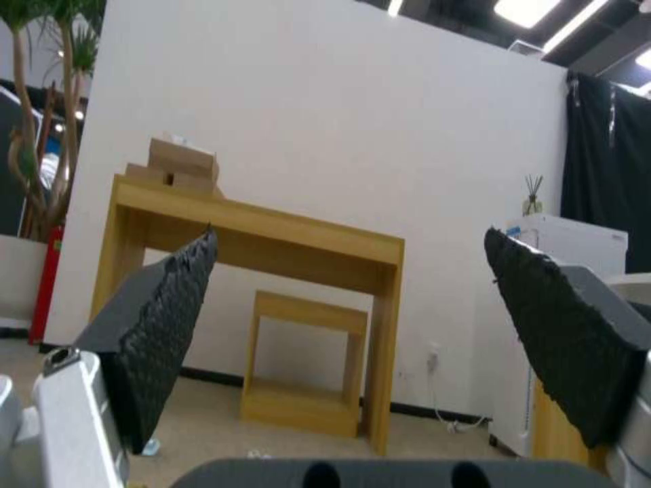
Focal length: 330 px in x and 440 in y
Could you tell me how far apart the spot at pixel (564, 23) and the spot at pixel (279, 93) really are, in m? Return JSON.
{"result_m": 4.4}
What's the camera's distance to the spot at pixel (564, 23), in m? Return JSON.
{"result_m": 4.4}
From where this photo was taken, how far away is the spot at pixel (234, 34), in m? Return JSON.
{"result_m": 2.1}
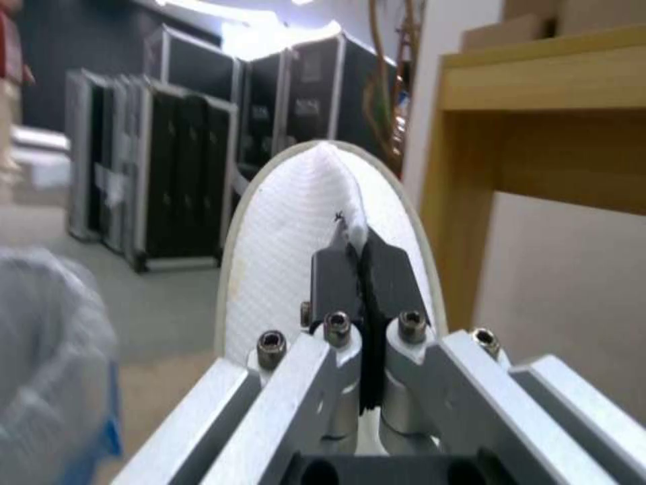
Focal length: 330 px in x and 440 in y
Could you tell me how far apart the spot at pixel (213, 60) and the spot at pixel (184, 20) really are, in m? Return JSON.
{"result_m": 2.4}
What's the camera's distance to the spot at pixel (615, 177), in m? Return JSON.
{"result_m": 0.7}
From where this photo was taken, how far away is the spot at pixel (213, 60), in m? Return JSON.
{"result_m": 3.3}
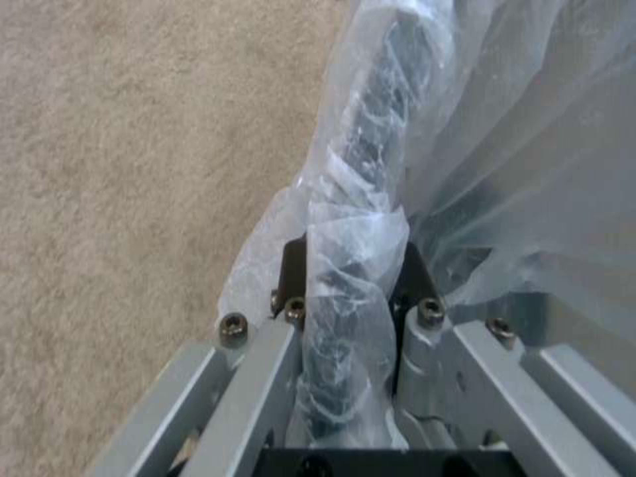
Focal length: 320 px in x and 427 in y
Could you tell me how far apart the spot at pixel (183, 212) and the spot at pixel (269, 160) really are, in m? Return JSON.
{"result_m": 0.1}
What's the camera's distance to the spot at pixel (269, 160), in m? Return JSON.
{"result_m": 0.3}
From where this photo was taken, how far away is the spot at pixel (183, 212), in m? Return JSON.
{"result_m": 0.3}
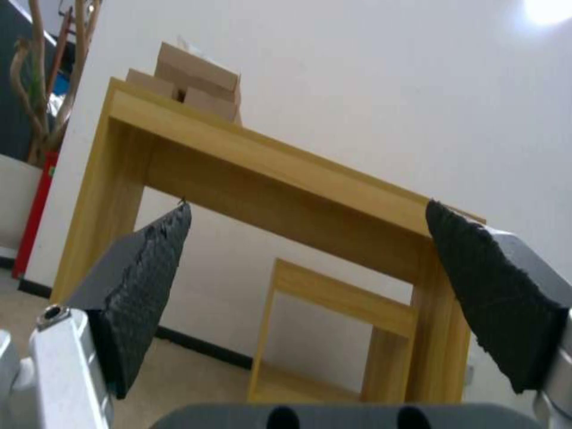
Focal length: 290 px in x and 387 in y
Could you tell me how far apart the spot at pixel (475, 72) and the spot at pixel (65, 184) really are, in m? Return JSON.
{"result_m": 2.4}
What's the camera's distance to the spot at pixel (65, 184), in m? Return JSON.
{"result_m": 1.5}
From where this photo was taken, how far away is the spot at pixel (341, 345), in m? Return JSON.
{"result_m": 1.5}
